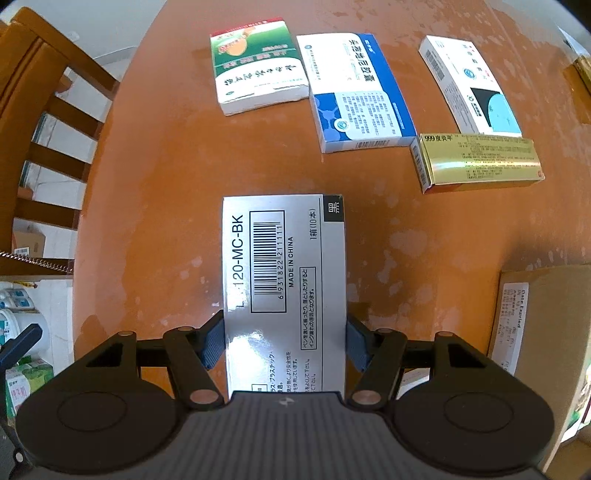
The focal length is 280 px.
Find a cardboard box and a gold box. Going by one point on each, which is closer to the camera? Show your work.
Cardboard box: at (282, 244), depth ≈ 11.9 cm
Gold box: at (450, 162), depth ≈ 16.9 cm
Depths: 11.9 < 16.9
Closer: cardboard box
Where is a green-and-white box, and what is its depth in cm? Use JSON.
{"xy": [257, 64], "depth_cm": 18.8}
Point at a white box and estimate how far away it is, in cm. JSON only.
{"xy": [472, 94], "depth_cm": 16.9}
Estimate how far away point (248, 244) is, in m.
0.120
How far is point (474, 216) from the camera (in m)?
0.183
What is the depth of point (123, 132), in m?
0.214
